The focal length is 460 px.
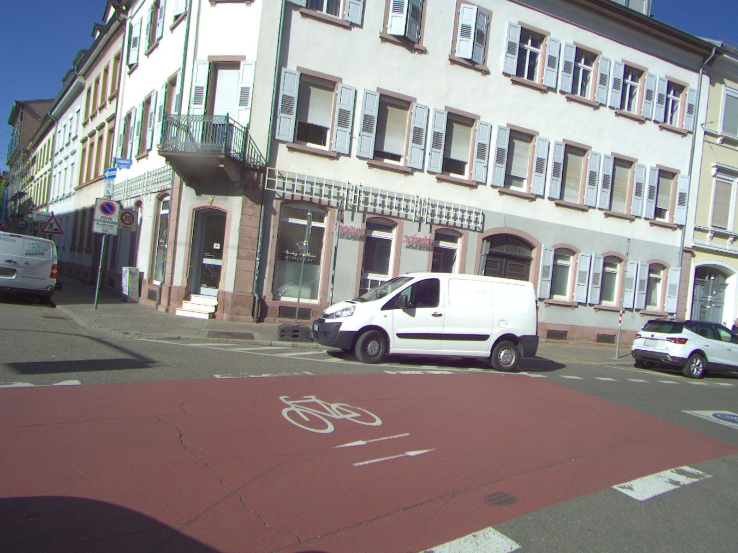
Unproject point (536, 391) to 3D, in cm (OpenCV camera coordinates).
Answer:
(288, 190, 762)

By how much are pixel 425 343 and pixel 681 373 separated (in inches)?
357

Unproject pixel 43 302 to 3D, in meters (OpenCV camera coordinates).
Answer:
(-9.26, 0.73, 13.54)

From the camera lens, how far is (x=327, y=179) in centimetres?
1366

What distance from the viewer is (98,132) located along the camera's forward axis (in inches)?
950

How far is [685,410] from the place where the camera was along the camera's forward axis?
751 centimetres

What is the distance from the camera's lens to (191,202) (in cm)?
1344

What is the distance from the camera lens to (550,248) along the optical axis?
633 inches

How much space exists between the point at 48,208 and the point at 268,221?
3153 cm

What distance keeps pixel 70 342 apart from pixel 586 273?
51.8 ft

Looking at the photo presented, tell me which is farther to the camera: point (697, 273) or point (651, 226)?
point (697, 273)

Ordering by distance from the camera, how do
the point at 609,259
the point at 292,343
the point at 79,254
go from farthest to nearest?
the point at 79,254 > the point at 609,259 > the point at 292,343

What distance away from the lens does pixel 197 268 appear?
13.8 m

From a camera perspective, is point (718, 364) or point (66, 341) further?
point (718, 364)

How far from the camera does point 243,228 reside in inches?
509

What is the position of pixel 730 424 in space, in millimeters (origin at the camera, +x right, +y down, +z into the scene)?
(5757, 2260, 6871)

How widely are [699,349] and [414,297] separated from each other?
805cm

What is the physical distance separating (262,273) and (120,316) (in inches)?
146

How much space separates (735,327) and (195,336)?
65.9 ft

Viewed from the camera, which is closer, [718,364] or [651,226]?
[718,364]

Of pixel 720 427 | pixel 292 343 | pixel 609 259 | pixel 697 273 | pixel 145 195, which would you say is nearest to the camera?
pixel 720 427

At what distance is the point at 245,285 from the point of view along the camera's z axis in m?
13.0

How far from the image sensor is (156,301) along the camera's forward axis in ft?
47.4
